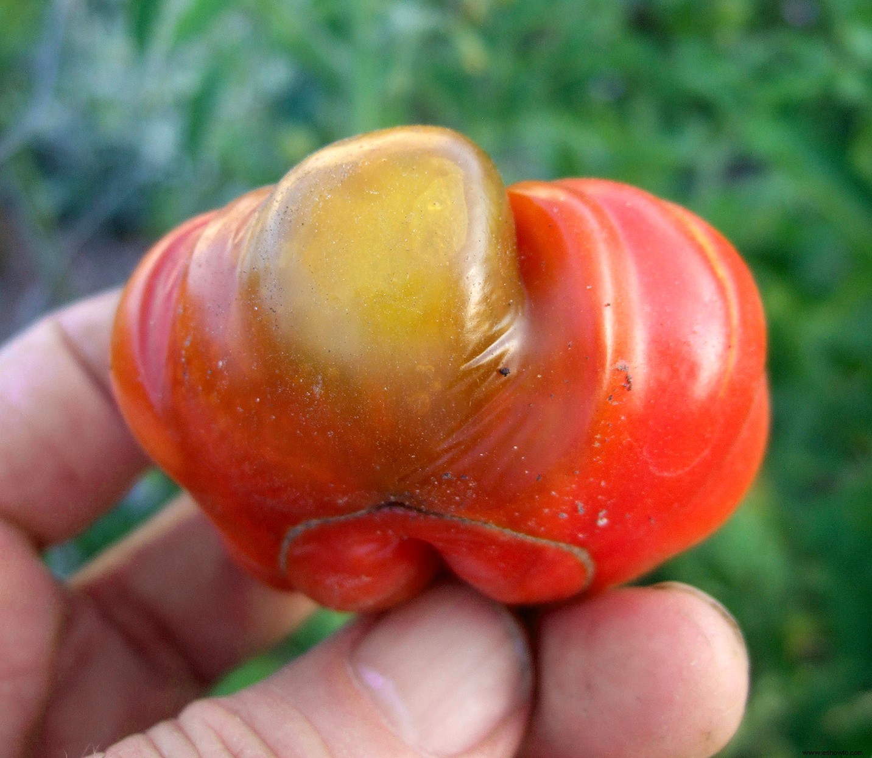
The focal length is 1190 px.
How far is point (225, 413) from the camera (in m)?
0.11
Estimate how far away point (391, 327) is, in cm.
10.6
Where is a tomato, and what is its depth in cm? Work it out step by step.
Location: (446, 372)
Opposite edges: (112, 357), (766, 399)
Span in pixels = √((766 − 112)² + (399 − 357)²) = 655 px
True span ≈ 6.1 cm
Depth = focal length × true span ÷ span in pixels = 1190 × 6.1 ÷ 655 = 11.1 cm
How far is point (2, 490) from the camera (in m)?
0.16
